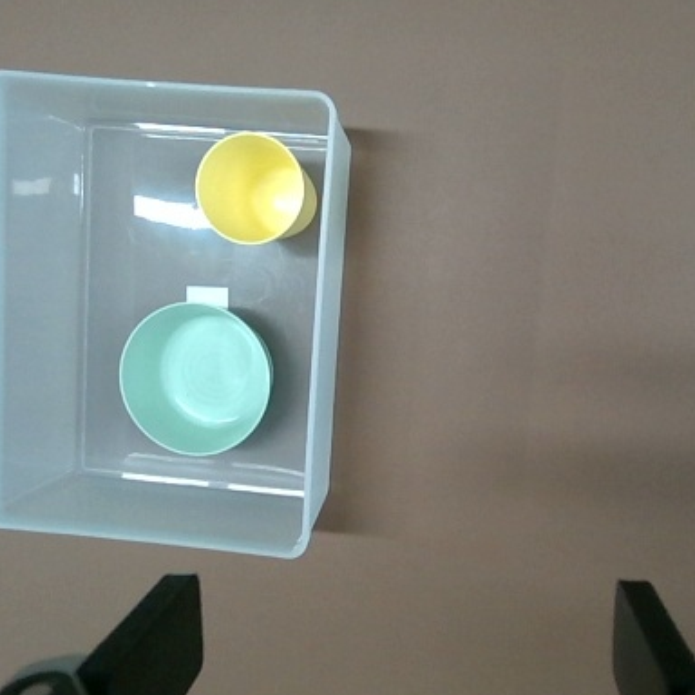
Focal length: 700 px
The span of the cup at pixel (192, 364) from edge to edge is 114mm.
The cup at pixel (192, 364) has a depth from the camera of 584mm.
